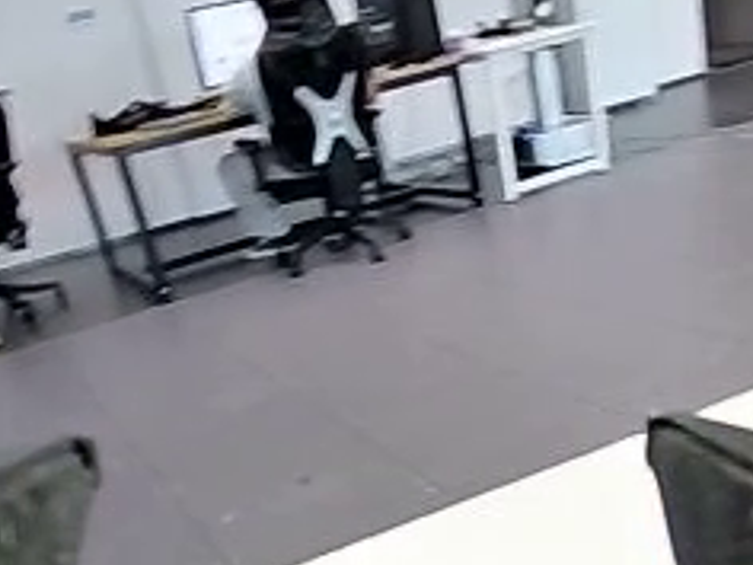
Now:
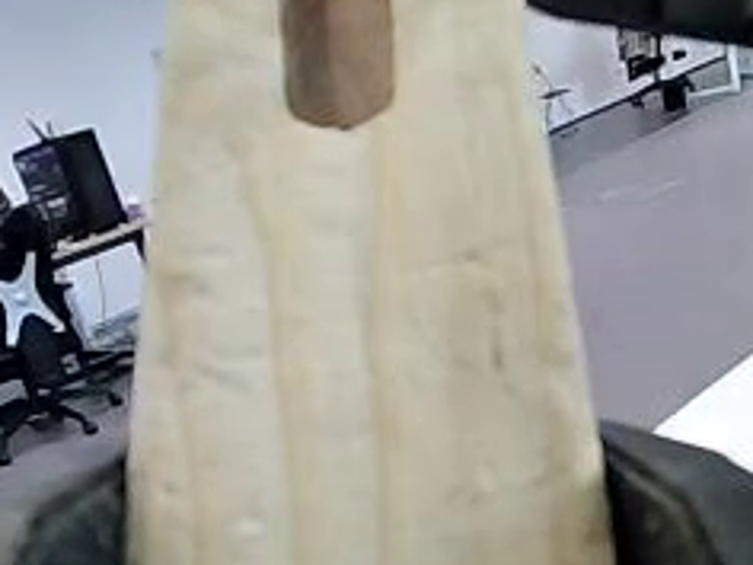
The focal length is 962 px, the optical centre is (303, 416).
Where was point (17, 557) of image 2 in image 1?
on the gripper
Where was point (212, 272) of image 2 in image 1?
moved
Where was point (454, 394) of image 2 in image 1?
moved
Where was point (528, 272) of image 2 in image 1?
moved
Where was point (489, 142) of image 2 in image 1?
moved
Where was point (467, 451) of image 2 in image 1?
moved
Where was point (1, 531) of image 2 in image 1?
moved
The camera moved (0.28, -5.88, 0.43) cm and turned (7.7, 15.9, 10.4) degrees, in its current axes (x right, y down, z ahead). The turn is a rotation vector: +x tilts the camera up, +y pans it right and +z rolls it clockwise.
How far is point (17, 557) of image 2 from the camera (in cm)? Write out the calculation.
In image 1: it moves with the camera, so can't triangulate
Depth: about 6.8 cm
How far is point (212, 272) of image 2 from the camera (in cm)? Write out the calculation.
In image 1: it moved, so can't triangulate
Depth: about 8.9 cm
